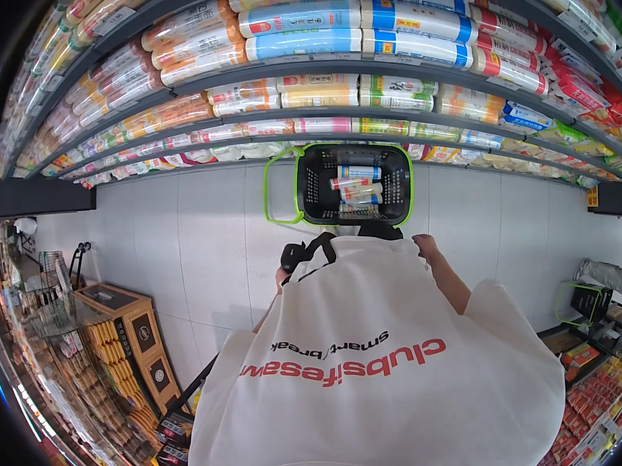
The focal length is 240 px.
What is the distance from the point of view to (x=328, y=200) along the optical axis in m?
1.419

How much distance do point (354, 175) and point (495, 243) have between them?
1155 mm

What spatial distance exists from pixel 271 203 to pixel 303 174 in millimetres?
528

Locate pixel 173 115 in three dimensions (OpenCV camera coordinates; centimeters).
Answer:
(-54.7, -45.2, 73.5)

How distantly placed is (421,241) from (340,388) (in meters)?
0.550

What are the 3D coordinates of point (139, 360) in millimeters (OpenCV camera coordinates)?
(-1543, 1129, 1463)

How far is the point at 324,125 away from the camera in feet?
3.162

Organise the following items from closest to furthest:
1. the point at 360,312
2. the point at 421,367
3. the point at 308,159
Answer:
1. the point at 421,367
2. the point at 360,312
3. the point at 308,159

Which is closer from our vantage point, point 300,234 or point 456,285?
point 456,285

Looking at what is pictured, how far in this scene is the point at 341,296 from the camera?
35.7cm

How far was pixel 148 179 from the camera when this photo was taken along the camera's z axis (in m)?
1.650

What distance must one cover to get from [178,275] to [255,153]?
3.937ft

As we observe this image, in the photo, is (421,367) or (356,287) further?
(356,287)

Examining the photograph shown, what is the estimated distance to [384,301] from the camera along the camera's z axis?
286 mm

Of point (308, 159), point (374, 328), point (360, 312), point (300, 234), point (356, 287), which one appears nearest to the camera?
point (374, 328)

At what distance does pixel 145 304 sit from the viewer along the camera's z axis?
5.431 ft

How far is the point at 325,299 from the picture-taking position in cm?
36.5

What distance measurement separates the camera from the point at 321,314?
0.332 m

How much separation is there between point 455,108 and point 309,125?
61.8 centimetres

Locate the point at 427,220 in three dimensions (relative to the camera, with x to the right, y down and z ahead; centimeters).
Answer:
(75.0, -7.6, 140.5)

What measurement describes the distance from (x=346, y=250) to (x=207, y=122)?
0.735 metres

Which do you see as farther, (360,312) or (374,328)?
(360,312)

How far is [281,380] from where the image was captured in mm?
220
